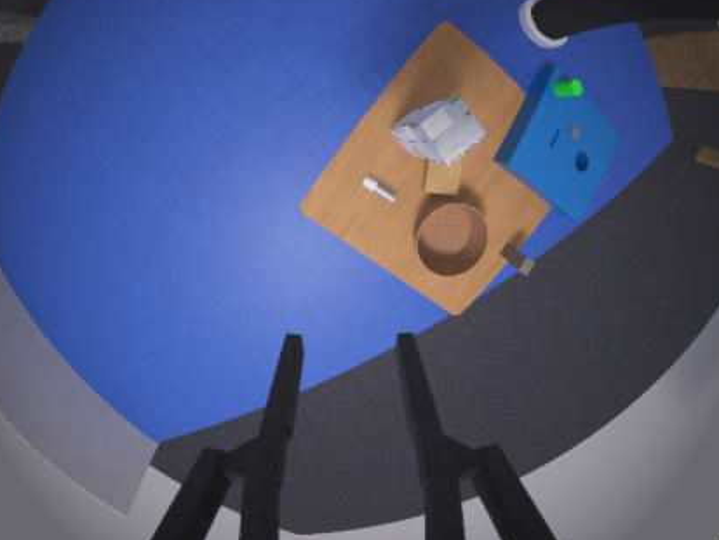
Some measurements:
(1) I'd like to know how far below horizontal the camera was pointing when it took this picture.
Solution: 64 degrees
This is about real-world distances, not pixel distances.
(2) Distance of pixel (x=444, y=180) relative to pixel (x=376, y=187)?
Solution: 94 mm
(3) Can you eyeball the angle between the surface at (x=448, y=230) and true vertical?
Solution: 90 degrees
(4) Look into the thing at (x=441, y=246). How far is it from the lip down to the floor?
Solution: 49 mm
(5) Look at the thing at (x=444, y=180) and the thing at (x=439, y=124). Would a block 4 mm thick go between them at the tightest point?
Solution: Yes
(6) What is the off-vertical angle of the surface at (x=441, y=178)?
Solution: 90 degrees
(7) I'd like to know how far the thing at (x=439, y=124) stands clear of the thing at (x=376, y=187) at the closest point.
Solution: 58 mm
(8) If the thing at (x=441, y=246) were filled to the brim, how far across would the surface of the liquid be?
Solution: 104 mm
